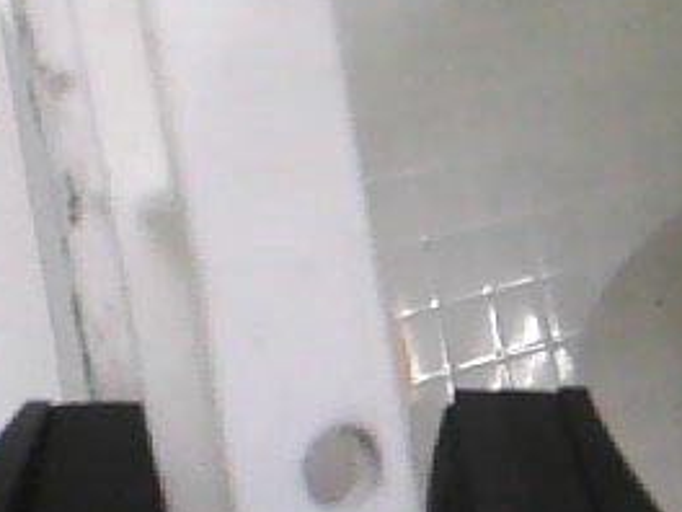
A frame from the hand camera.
deeper of the spot at (324,89) and the spot at (507,47): The spot at (507,47).
deeper of the spot at (412,314) and the spot at (29,412): The spot at (412,314).
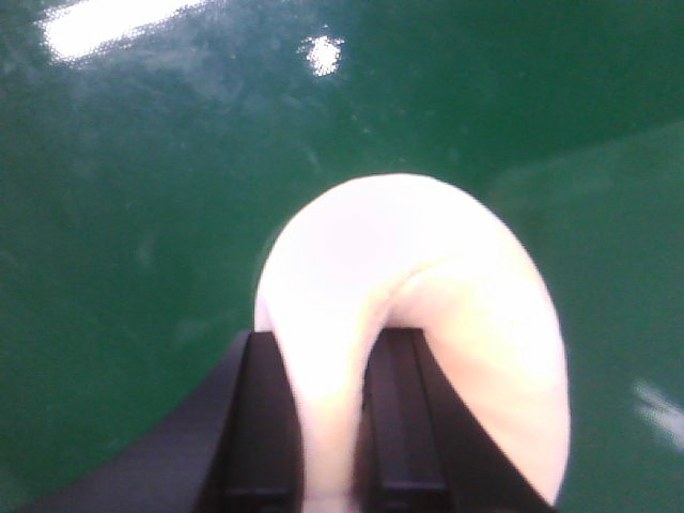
deeper of the spot at (302,70) and the spot at (312,226): The spot at (302,70).
deeper of the spot at (624,81) and the spot at (65,424): The spot at (624,81).
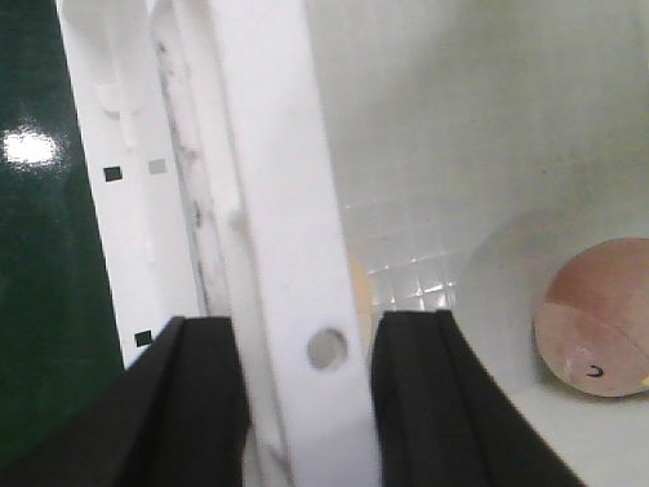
deeper of the spot at (12,406) and the spot at (342,417): The spot at (12,406).
deeper of the spot at (84,132) and the spot at (456,485): The spot at (84,132).
